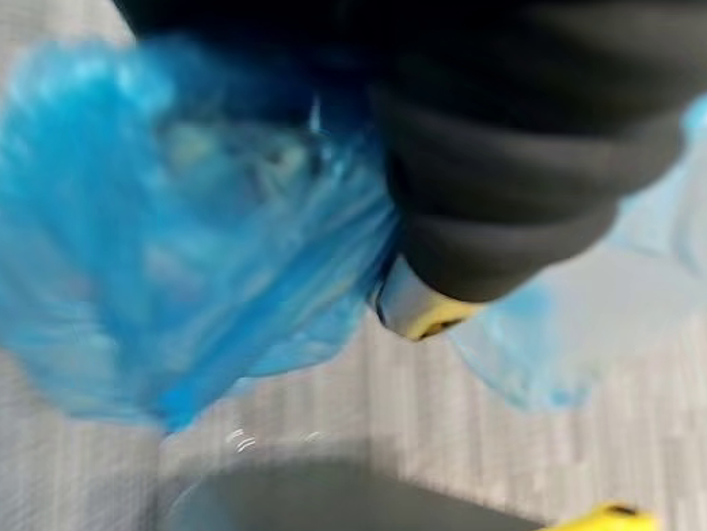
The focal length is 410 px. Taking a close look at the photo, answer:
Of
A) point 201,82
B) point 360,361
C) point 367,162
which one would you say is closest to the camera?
point 367,162

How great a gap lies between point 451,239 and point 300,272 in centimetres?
5.9

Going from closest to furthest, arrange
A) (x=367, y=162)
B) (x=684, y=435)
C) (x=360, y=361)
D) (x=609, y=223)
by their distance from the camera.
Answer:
(x=609, y=223) < (x=367, y=162) < (x=360, y=361) < (x=684, y=435)

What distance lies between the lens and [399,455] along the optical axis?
0.65m

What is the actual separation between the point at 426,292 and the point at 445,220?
2.6 centimetres

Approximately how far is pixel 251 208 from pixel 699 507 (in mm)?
1471

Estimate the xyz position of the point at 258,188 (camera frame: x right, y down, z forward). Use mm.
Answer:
(-27, -22, 119)

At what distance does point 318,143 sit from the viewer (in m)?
0.10

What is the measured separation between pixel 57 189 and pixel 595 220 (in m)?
0.16

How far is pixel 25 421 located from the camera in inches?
16.86

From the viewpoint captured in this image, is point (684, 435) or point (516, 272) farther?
point (684, 435)

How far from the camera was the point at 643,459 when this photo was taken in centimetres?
97.2

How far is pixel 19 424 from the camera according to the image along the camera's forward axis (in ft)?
1.40

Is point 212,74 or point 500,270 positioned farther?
point 212,74

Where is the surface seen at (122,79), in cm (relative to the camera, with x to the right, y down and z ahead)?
(-7.1, -5.7, 12.9)

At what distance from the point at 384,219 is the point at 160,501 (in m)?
0.53

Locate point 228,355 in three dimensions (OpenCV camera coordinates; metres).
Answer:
(-0.042, 0.030, 0.136)

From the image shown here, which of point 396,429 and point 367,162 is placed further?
point 396,429

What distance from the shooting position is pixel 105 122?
133 millimetres

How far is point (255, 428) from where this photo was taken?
54.5 centimetres

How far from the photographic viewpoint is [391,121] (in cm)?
6.4

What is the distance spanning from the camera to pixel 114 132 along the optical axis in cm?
13.2

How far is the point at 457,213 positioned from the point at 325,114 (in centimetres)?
4.6
